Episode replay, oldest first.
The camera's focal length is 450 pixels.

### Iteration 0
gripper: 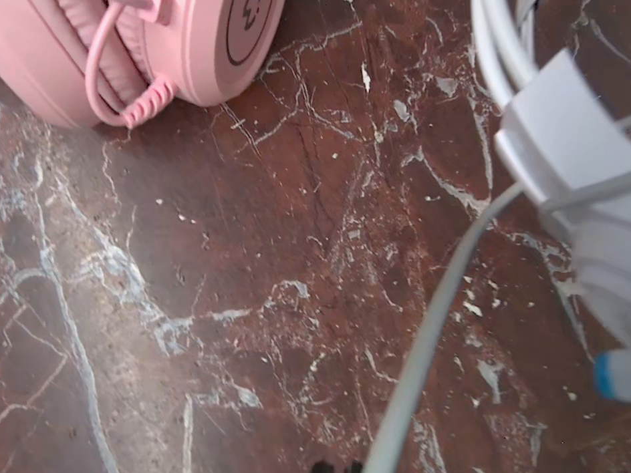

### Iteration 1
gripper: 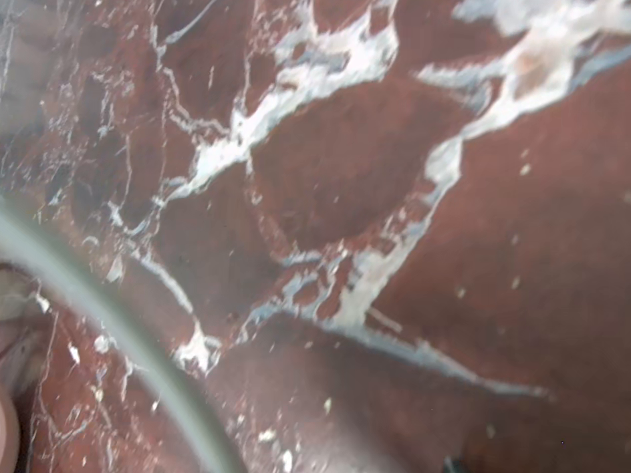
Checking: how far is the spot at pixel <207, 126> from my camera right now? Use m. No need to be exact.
0.18
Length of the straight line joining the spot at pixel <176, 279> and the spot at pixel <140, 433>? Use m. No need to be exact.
0.06
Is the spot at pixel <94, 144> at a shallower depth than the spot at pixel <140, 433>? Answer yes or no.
no
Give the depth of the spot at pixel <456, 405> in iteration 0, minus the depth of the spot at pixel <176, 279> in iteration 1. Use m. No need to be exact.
0.08
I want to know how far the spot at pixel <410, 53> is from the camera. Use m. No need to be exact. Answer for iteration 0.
0.27

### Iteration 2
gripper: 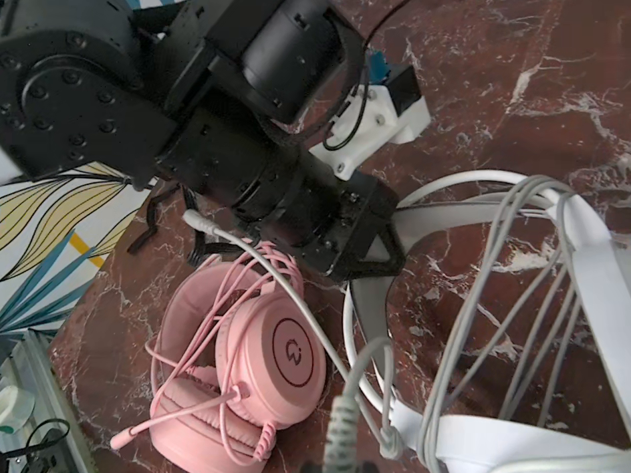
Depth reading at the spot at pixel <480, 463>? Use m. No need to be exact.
0.20
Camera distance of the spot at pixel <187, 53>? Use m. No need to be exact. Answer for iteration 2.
0.21
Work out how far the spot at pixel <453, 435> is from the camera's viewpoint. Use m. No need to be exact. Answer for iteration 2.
0.22
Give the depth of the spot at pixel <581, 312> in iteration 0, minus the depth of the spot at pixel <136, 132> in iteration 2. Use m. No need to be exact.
0.06
